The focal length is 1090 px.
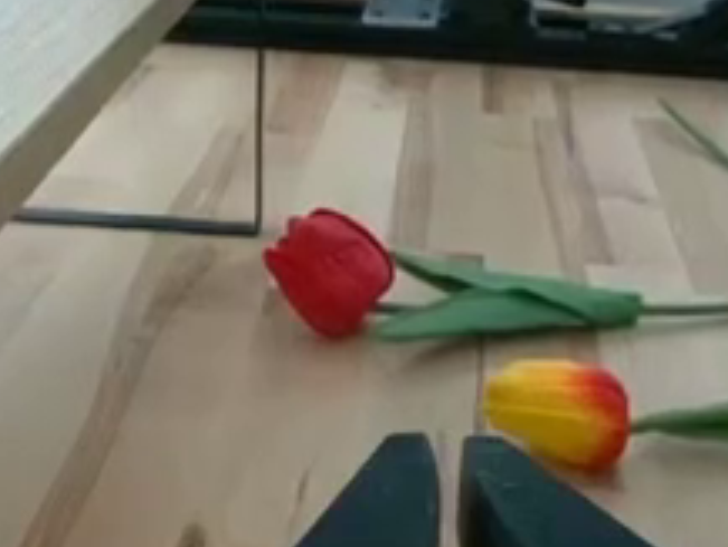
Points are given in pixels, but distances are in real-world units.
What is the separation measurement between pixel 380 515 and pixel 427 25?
2.113 feet

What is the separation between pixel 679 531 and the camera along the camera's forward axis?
320 millimetres

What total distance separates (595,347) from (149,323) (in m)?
0.167

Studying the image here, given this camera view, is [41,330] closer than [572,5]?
Yes

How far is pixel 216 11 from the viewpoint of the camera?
70.0cm

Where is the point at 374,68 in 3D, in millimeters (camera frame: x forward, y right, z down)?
(680, 6, -127)

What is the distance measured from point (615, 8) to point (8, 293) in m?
0.477

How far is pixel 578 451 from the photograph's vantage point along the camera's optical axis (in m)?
0.336

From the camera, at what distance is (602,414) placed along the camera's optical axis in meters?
0.335

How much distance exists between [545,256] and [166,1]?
235 millimetres

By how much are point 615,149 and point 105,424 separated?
1.114 ft

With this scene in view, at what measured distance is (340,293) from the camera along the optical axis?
0.402m

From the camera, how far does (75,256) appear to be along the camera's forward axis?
1.467 feet

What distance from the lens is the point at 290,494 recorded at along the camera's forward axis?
0.320 m

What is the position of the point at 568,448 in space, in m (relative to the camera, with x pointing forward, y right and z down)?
(0.337, 0.063, 0.054)

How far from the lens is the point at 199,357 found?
38.5cm

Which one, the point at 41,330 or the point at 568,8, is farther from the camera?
the point at 568,8

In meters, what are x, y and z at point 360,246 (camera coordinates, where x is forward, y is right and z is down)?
(0.408, -0.001, -0.010)

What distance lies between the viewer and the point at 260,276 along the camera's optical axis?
0.440 meters

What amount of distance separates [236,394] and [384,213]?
0.537ft
